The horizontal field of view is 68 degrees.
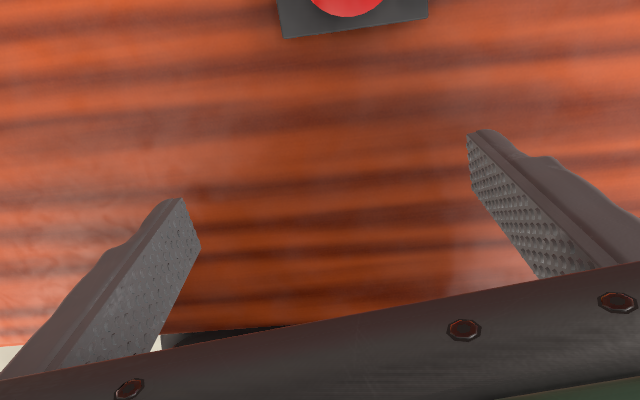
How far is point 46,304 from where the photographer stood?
523 millimetres

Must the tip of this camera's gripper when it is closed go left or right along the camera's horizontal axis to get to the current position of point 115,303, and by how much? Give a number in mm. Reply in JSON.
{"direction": "left", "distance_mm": 57}

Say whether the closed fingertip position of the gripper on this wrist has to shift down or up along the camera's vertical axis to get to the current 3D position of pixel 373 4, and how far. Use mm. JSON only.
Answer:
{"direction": "up", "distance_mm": 133}

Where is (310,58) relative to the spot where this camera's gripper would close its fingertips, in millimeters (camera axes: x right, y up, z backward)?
(-10, 113, -202)

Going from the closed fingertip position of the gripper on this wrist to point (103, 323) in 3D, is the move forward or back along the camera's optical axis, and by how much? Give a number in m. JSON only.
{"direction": "back", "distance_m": 0.066}

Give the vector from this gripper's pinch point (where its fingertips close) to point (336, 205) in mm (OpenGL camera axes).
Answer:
(13, -8, -262)

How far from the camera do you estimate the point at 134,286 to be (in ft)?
0.447

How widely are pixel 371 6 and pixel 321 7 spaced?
3.5cm

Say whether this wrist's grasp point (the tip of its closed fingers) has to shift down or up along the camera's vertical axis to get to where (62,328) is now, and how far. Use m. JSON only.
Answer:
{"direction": "down", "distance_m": 0.033}

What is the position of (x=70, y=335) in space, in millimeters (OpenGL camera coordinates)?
(-59, -32, -111)

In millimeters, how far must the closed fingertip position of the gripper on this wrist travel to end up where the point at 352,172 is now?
248

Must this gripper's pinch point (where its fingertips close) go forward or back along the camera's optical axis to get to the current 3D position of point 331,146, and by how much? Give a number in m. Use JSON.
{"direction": "forward", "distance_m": 0.236}

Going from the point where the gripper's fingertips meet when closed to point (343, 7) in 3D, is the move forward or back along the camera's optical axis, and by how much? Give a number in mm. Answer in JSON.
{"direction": "forward", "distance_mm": 144}

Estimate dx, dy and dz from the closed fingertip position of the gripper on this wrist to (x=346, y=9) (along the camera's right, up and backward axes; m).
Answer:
(0.016, 0.131, -0.145)

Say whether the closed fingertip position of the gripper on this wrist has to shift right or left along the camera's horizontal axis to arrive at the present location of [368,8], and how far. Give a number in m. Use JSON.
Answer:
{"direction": "right", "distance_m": 0.031}

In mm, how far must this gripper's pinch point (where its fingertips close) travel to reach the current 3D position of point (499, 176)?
67

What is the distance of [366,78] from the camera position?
15.45 inches

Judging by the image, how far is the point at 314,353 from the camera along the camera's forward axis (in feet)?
0.227
